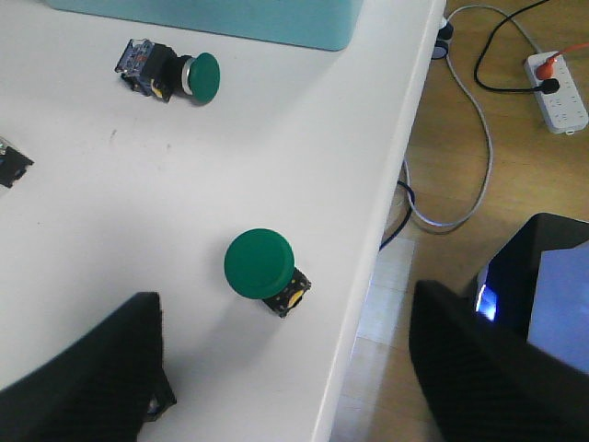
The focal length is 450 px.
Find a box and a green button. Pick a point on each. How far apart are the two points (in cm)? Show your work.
Box: pixel (324, 23), depth ≈ 33.6 cm
Green button: pixel (259, 257), depth ≈ 23.9 cm
Difference in the image plane ≈ 16.6 cm
Depth difference = 33.6 - 23.9 = 9.7 cm
Straight-line distance = sqrt(difference in the image plane^2 + depth difference^2) = sqrt(16.6^2 + 9.7^2) = 19.2 cm
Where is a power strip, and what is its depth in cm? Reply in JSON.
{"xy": [563, 110], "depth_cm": 107.3}
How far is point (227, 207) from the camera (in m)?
0.337
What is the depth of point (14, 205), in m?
0.368
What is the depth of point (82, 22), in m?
0.427
